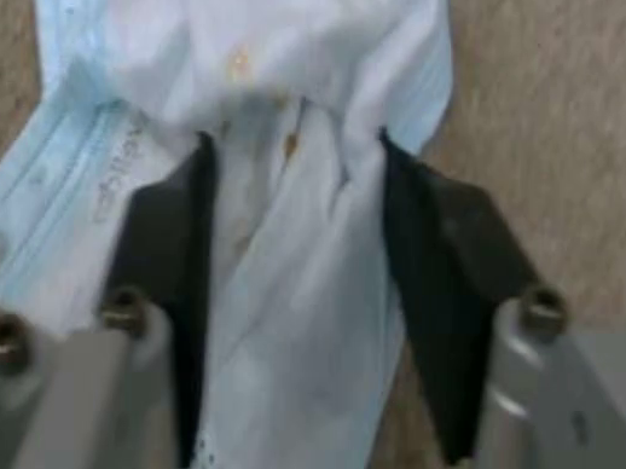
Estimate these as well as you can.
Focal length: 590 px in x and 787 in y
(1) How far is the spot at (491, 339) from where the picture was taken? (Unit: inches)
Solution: 3.5 in
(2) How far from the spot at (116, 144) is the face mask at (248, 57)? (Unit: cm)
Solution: 3.2 cm
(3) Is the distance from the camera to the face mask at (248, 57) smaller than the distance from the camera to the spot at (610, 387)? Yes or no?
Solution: No
